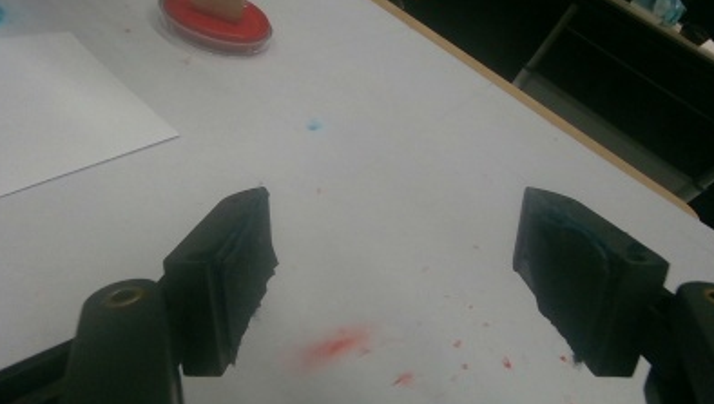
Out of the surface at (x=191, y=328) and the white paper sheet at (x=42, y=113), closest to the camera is the surface at (x=191, y=328).
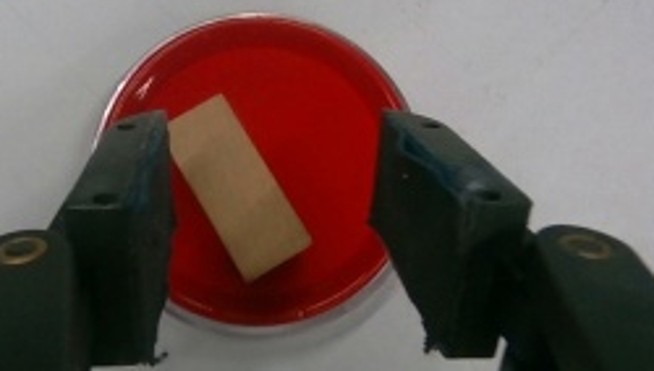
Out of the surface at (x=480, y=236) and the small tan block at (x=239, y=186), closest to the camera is the surface at (x=480, y=236).
